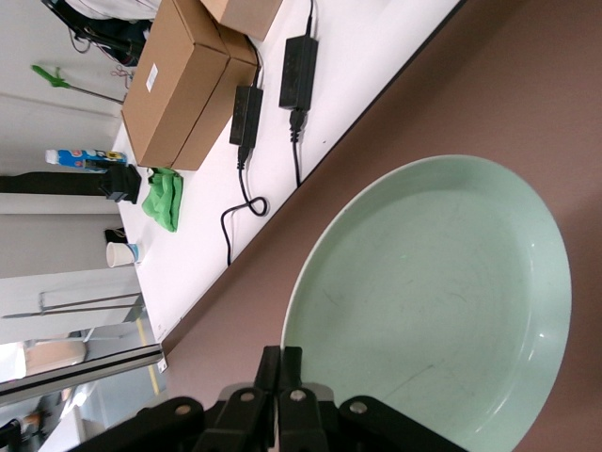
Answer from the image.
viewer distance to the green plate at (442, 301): 17.8 centimeters.
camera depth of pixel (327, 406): 12.0 centimeters.
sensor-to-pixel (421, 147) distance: 43.2 centimeters.
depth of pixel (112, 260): 101.3 centimeters.
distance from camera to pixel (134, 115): 74.1 centimeters.
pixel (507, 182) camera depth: 17.1 centimeters.
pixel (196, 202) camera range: 83.1 centimeters.
